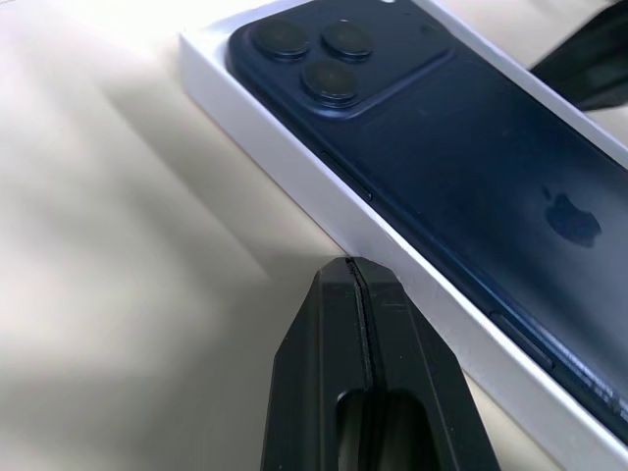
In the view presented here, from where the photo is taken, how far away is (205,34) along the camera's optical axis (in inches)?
4.22

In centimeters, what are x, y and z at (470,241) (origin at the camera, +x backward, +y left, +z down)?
(-8.7, -3.5, 0.1)

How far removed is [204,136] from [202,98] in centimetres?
1.1

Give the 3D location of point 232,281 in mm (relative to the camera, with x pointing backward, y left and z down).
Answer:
(-100, 21, 11)

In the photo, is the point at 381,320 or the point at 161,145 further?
the point at 161,145

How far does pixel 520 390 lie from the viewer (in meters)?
0.084

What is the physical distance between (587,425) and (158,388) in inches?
3.52

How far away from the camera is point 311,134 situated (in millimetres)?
92

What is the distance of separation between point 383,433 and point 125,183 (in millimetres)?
90

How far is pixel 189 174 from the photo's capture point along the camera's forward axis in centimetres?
11.1

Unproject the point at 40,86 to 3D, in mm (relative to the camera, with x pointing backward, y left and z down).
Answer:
(-116, 83, -45)

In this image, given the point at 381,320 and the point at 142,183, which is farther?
the point at 142,183

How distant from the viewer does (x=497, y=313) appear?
0.082 m

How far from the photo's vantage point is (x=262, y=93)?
0.096m

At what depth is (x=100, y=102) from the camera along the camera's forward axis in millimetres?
117

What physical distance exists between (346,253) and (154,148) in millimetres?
64

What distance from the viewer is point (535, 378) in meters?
0.080

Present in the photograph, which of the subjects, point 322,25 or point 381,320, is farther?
point 322,25

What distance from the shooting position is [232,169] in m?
0.114

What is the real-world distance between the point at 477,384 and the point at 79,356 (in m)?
0.091

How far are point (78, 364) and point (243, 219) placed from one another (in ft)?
0.171
